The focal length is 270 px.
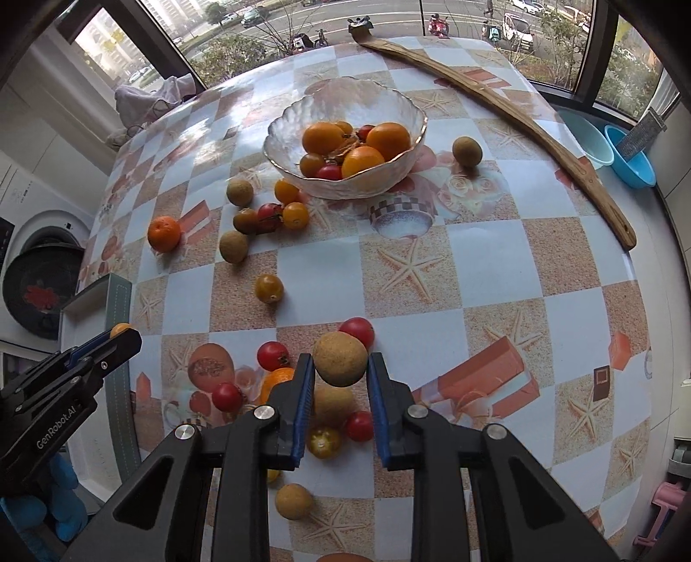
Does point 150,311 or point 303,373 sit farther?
point 150,311

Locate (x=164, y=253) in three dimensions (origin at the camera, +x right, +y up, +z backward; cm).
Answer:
(-19.4, 4.6, -24.7)

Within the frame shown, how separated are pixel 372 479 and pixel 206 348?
0.165 meters

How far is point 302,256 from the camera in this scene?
0.662 feet

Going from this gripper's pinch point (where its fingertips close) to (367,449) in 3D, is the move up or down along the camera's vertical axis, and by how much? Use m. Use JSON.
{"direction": "down", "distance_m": 0.065}

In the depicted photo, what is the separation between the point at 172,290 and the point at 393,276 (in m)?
0.211

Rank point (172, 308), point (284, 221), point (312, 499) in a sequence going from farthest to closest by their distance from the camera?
1. point (172, 308)
2. point (284, 221)
3. point (312, 499)

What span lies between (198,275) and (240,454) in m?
0.208

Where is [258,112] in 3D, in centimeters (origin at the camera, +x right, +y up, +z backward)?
(-10.7, 24.2, -27.9)

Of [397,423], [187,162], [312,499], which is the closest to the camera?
[397,423]

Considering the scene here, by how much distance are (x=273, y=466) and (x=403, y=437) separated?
0.038 metres

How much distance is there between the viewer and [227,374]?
19.1 cm

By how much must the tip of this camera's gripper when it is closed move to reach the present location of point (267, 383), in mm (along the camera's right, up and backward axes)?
(-45, -18, -24)

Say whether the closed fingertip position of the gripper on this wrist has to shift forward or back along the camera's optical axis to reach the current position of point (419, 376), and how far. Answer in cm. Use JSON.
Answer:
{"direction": "forward", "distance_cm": 3.0}

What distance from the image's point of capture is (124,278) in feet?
0.855

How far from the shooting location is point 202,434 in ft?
0.220

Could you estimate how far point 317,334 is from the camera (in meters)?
0.183

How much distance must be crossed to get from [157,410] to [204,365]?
84mm

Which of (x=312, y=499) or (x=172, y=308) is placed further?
(x=172, y=308)

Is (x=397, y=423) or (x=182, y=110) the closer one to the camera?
(x=397, y=423)

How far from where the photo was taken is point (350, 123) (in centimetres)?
21.8

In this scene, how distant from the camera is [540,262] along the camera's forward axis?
0.509ft

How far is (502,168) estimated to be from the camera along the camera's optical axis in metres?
0.181

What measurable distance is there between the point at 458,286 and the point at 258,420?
150 mm

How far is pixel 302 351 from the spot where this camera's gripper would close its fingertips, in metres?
0.059

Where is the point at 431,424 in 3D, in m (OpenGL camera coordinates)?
(0.027, -0.037, -0.067)

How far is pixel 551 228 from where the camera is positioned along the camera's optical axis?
158mm
